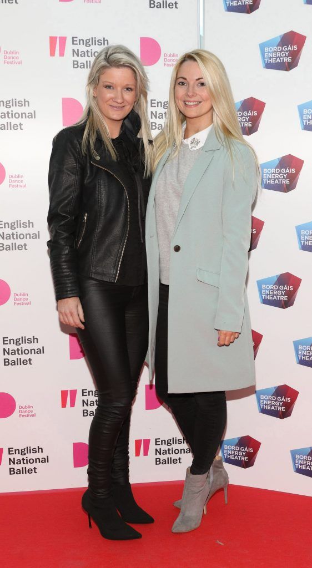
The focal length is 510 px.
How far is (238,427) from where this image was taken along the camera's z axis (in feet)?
8.95

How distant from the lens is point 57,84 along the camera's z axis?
97.7 inches

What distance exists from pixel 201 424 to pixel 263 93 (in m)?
1.60

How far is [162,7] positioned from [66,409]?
6.77 feet

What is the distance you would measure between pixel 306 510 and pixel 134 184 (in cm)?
173

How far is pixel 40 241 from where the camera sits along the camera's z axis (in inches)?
101

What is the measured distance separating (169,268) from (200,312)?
226 mm

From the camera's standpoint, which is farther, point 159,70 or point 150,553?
point 159,70

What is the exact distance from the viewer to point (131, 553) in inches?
81.4

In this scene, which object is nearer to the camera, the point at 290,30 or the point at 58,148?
the point at 58,148

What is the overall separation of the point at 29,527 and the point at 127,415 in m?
0.69

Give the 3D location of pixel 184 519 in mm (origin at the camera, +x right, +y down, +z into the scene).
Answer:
(125, 1027, 2236)

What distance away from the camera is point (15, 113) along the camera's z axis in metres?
2.48

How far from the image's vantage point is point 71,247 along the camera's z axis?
2.06 meters

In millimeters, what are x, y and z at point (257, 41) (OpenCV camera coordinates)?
(495, -1180, 2494)

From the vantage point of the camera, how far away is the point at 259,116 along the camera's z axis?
8.26 feet

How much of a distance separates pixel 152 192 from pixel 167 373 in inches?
30.1

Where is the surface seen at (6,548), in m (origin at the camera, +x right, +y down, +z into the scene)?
(-0.62, 1.10, 2.13)

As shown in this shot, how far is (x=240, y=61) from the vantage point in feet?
8.20

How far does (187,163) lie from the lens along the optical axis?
82.8 inches
